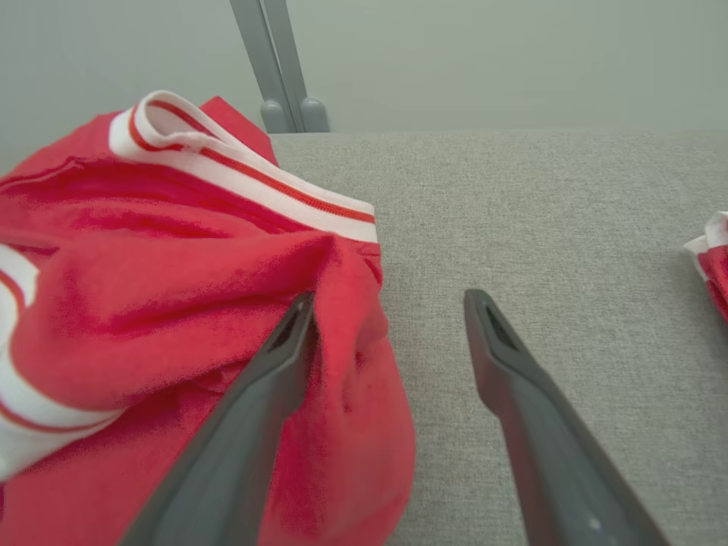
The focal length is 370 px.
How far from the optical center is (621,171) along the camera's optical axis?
0.841 feet

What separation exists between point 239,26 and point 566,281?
0.56 metres

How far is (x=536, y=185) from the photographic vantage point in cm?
25.0

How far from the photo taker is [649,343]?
0.563 ft

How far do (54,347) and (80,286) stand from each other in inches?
0.67

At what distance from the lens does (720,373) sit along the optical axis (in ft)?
0.53

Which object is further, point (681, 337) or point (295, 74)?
point (295, 74)

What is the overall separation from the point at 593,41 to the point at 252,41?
0.48 meters

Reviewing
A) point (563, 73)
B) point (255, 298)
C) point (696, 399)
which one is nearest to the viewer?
point (255, 298)

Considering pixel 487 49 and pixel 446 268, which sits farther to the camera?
pixel 487 49

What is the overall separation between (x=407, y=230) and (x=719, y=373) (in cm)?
16.7

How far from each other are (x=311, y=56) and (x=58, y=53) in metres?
0.40

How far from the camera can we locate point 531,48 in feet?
1.70

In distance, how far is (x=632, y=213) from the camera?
22.6 cm

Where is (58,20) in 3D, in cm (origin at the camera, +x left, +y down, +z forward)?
(44.6, -36.8, 53.1)

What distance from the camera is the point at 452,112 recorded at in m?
0.60

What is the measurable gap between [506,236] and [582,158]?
112 mm

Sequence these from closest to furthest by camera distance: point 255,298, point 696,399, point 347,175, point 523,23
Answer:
point 255,298, point 696,399, point 347,175, point 523,23

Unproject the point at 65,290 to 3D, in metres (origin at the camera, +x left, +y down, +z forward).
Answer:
(0.080, 0.005, 0.100)

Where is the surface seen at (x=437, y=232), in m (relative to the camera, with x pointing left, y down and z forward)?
(-0.044, -0.024, 0.226)

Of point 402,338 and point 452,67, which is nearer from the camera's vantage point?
point 402,338

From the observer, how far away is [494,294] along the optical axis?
0.639ft

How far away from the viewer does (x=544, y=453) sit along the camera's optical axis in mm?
64
